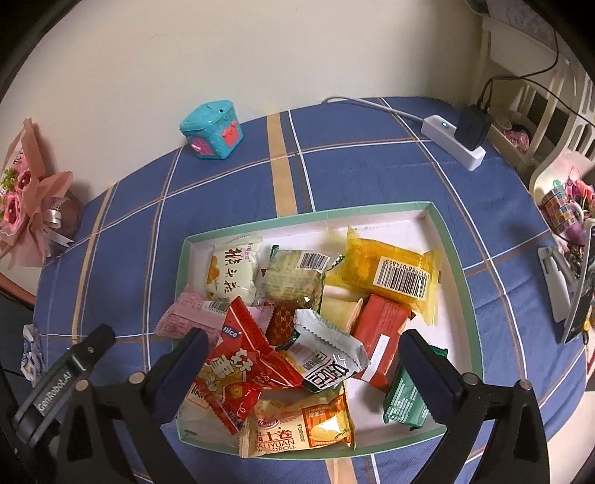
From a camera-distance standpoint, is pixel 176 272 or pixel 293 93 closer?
pixel 176 272

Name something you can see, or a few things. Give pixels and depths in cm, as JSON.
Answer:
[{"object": "tray", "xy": [454, 267], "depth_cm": 19.5}, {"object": "snacks", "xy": [298, 316], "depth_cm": 15.3}, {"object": "teal box", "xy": [212, 130], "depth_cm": 29.2}]

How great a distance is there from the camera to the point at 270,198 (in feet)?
0.950

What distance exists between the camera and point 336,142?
1.052ft

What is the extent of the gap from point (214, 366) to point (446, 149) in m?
0.417

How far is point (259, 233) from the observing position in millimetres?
250

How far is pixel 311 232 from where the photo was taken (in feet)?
0.839

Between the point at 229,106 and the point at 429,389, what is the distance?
1.339 ft

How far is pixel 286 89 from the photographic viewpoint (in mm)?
349

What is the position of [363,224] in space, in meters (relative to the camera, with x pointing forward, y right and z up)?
(0.249, 0.070, 0.042)

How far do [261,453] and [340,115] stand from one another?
0.487 m

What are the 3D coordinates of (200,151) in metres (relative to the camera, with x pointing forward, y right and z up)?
(0.339, -0.176, 0.192)

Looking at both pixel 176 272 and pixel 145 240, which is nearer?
pixel 176 272

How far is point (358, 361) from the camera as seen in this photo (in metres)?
0.141

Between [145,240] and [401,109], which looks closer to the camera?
[145,240]

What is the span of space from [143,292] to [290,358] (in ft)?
0.787

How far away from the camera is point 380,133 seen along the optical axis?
12.62 inches

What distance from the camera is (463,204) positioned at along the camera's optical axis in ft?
0.805
